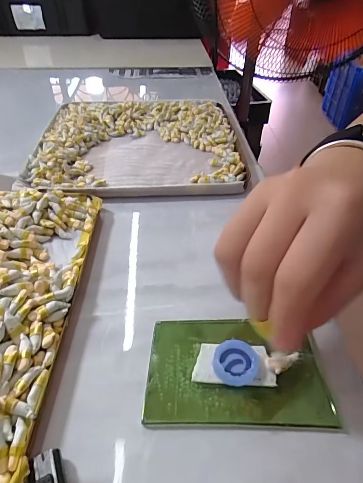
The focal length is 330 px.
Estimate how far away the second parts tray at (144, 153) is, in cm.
40.9
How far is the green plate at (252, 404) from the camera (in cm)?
20.0
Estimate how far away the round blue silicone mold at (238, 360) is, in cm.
19.8
